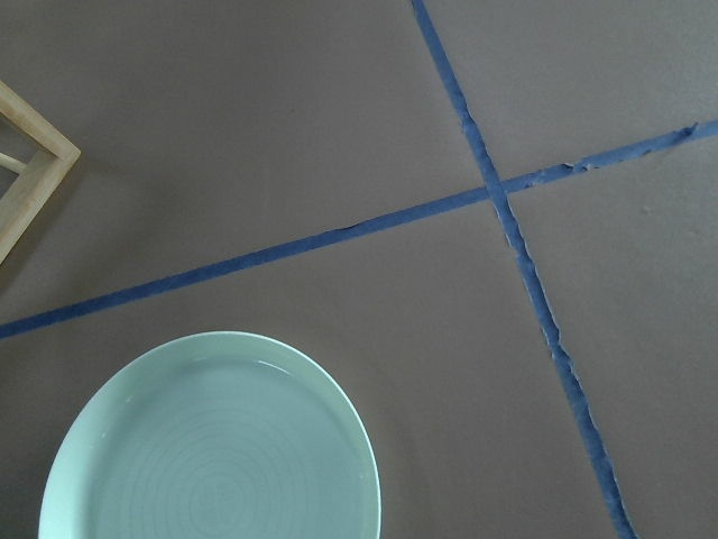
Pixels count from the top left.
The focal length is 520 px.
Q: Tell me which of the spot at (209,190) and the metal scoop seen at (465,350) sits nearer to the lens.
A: not visible
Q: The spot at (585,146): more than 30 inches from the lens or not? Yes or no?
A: no
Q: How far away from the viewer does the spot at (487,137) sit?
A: ~13.7 inches
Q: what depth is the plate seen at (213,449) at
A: ~11.8 inches
